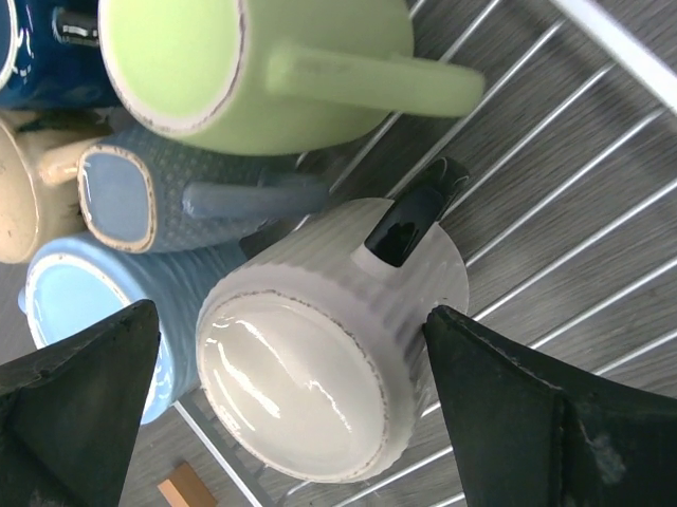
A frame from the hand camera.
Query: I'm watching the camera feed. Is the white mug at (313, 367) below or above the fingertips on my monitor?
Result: Below.
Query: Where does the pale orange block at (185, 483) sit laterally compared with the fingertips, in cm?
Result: Left: 10.2 cm.
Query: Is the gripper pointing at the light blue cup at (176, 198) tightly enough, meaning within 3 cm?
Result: No.
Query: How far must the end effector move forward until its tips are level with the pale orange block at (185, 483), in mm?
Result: 29 mm.
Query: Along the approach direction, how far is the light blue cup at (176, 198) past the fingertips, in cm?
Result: 4.9 cm.
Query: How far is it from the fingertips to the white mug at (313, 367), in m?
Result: 0.019 m.
